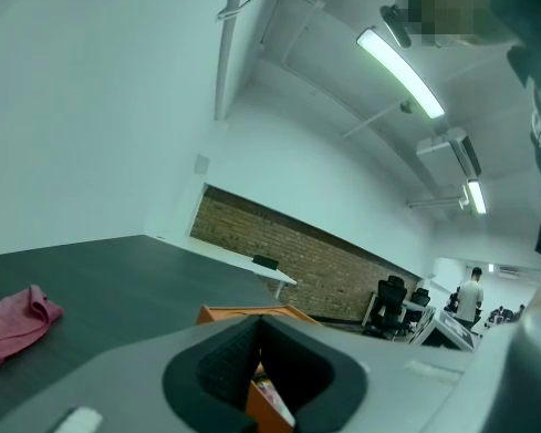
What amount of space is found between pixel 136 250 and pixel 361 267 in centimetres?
301.7

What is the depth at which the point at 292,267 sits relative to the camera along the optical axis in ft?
7.179

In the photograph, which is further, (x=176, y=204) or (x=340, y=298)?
(x=340, y=298)

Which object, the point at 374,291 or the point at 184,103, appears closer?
the point at 184,103

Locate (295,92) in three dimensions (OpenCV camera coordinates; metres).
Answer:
(0.364, -1.688, 2.038)

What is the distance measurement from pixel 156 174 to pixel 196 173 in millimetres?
860

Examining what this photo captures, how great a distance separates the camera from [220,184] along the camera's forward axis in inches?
72.24

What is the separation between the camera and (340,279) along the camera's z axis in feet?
8.028

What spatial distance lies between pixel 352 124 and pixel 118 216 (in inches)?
111.26

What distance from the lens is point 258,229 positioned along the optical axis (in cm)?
206.4

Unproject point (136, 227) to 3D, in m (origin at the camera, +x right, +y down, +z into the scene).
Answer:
(-0.752, 0.047, 0.780)

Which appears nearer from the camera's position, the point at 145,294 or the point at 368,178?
the point at 145,294

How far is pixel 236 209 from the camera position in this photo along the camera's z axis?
199.2 centimetres

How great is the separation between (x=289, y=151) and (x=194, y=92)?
1444mm

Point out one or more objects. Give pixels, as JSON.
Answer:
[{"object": "box", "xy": [241, 315]}]

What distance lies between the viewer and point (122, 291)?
0.878 feet

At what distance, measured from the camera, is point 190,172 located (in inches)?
61.39

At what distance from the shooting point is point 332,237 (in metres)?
2.414
